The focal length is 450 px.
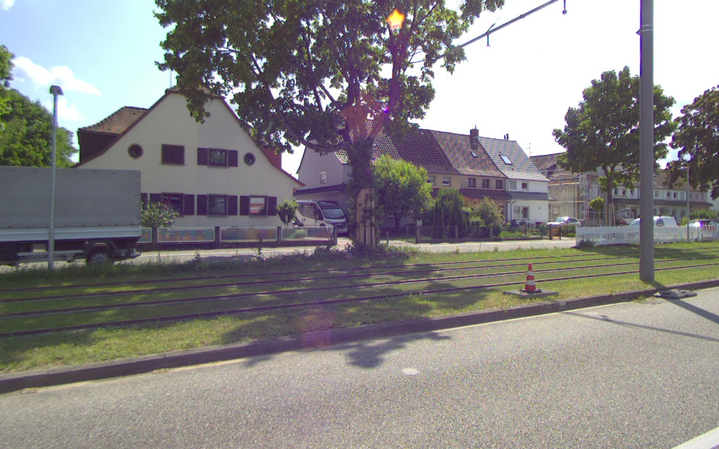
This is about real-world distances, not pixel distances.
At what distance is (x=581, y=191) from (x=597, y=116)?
3196 centimetres

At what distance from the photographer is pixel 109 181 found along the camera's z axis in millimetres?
13012

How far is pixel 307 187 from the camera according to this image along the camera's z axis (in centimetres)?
4174

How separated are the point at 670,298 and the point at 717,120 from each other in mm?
36218

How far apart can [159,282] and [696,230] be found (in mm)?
33158

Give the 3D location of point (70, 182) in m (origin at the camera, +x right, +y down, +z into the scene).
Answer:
(-7.97, -1.12, 12.54)

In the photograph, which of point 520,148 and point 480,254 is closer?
point 480,254

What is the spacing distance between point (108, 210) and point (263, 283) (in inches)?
238

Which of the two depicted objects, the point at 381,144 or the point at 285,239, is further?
the point at 381,144

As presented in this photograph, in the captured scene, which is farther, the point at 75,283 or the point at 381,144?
the point at 381,144

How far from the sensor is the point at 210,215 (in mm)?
27969

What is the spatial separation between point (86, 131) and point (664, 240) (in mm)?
33441

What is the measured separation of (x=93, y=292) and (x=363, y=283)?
5.42 meters

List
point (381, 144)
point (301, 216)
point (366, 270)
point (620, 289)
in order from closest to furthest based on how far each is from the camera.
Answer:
point (620, 289), point (366, 270), point (301, 216), point (381, 144)

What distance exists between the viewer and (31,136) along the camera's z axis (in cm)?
3715

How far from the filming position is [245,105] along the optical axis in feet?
55.6

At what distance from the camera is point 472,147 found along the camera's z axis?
159 feet

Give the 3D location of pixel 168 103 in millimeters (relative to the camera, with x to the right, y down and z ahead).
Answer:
(-11209, -6874, 26575)

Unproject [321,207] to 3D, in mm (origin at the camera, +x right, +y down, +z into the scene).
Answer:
(-3190, -1422, 38247)

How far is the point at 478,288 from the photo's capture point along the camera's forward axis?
30.9 feet

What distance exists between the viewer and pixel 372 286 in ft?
32.2

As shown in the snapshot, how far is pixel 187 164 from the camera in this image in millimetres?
27204

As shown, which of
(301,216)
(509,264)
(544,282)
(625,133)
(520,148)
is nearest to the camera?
(544,282)
